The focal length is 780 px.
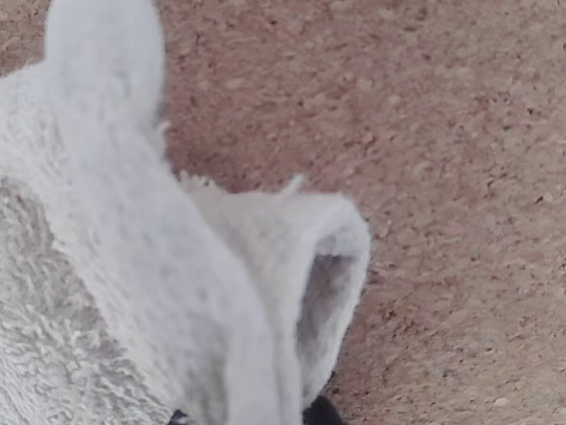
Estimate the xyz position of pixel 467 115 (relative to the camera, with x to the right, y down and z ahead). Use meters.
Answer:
(0.023, -0.012, 0.095)

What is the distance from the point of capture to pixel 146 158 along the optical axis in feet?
0.311

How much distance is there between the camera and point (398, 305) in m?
0.100

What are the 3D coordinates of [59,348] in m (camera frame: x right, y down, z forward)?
(-0.030, 0.018, 0.099)

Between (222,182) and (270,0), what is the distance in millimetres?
24

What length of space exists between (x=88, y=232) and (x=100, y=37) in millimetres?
25

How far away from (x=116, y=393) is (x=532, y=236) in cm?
5.8

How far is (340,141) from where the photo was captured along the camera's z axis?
0.097 metres

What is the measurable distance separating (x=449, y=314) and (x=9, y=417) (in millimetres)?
64

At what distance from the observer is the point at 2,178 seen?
96 millimetres

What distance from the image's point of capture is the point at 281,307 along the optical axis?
0.306 feet

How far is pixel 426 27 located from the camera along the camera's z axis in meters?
0.094

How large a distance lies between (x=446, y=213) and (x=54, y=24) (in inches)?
2.26

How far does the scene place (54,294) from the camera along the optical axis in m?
0.097

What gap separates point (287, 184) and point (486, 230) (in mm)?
26

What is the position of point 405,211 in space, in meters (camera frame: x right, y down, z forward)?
(0.016, 0.000, 0.098)

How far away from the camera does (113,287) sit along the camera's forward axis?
9.4 centimetres

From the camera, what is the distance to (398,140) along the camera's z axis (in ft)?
0.317
